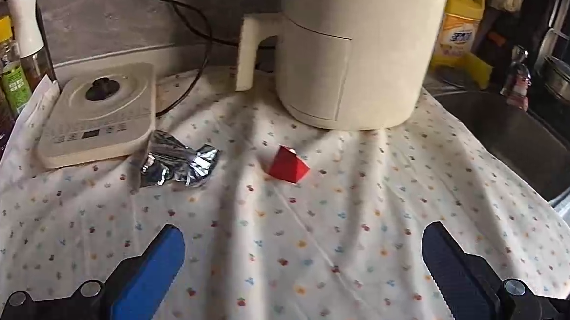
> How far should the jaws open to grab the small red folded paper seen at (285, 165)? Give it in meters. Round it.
0.04 meters or so.
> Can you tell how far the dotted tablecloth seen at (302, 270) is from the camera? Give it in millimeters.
Approximately 242 millimeters.
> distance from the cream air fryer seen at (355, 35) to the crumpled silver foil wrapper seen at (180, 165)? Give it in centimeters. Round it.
Around 23 centimeters, point to point.
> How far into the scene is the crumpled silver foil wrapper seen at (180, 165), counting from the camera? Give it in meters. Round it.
I'd estimate 0.29 meters.
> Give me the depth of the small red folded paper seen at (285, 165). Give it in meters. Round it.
0.31 meters, roughly.
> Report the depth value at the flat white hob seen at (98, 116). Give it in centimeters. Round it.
Looks like 33 centimeters.
